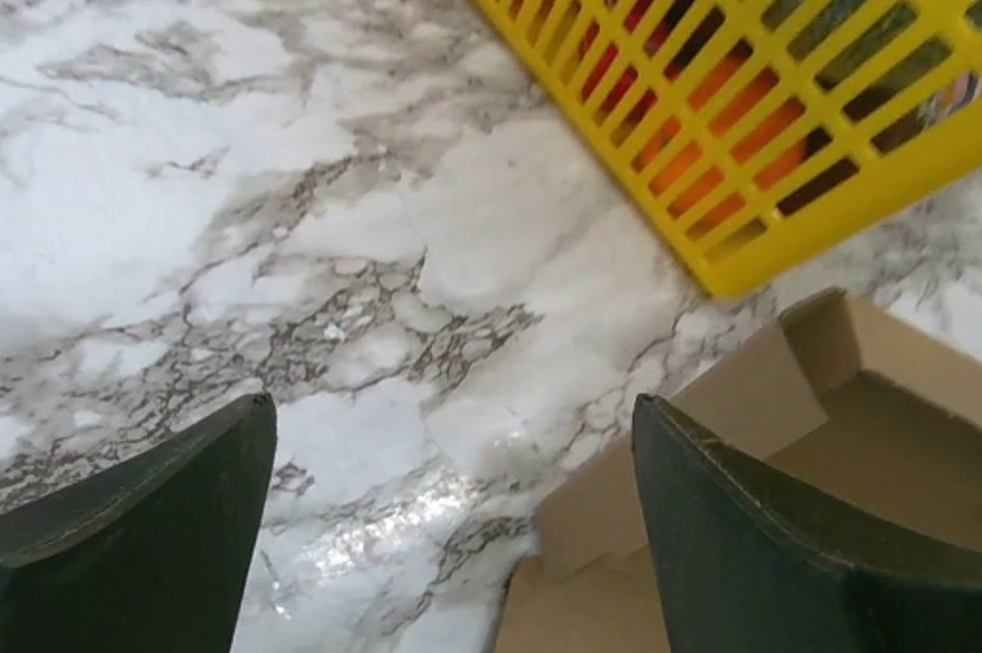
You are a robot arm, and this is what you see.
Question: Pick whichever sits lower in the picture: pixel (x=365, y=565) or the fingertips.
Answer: Pixel (x=365, y=565)

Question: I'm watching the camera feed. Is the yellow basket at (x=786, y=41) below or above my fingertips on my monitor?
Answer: Above

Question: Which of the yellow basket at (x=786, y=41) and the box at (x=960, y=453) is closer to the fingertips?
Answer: The box

